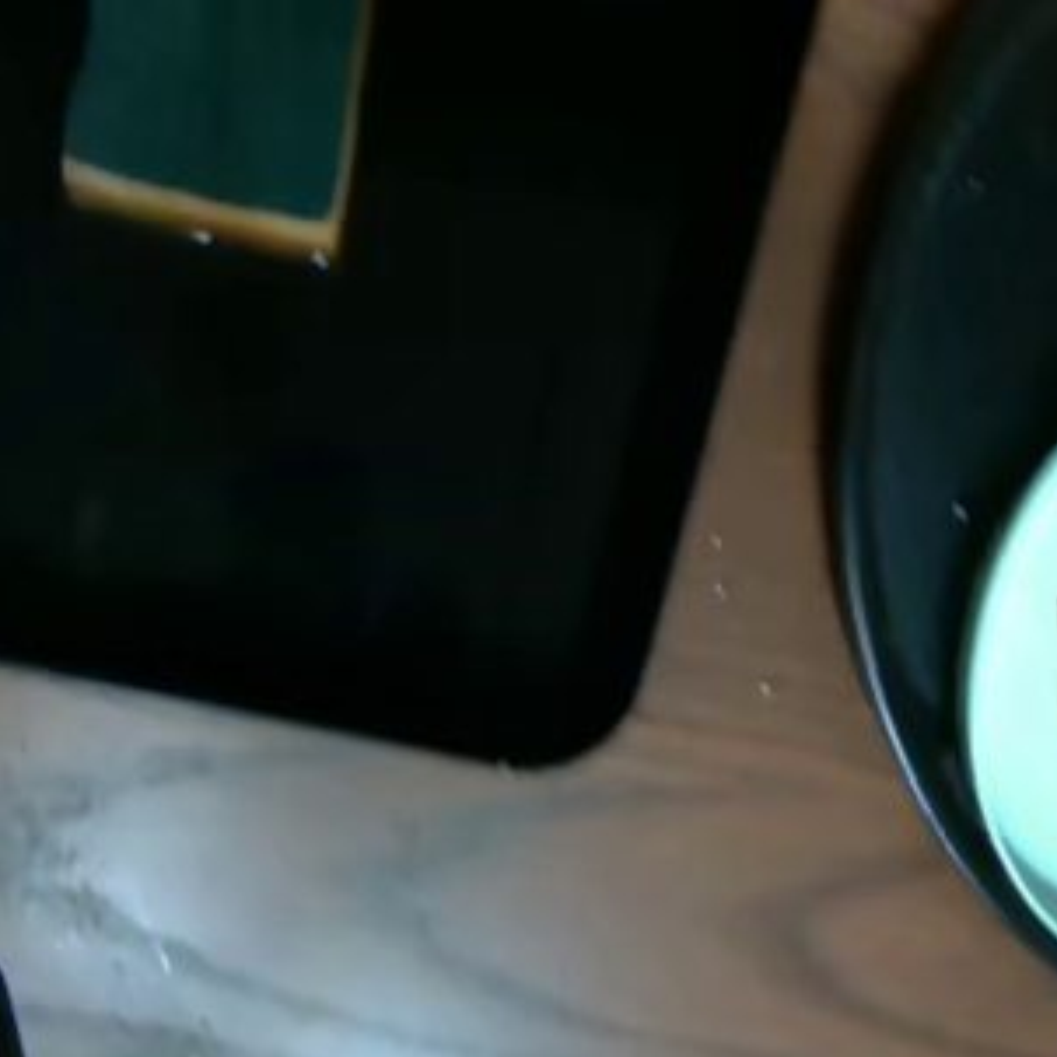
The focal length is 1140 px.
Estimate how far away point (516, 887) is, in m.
0.293
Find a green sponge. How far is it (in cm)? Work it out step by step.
Position in the image: (215, 96)
Edge pixels: (74, 95), (355, 130)
Size in the image = √((355 - 74)² + (130 - 95)²) = 283 px
Physical size ≈ 5.6 cm
Distance = focal length × physical size / size in the image = 1140 × 5.6 / 283 = 22.6 cm
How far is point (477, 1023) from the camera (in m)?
0.296
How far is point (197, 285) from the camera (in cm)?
25.6
